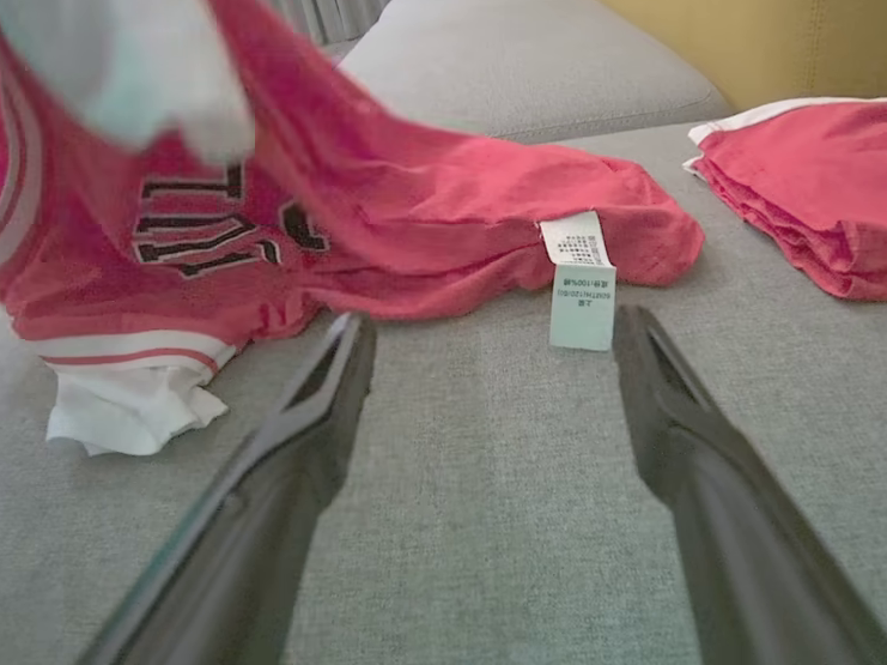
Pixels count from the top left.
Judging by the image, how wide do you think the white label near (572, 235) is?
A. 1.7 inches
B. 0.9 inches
B.

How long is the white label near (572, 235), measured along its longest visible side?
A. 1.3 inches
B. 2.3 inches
B.

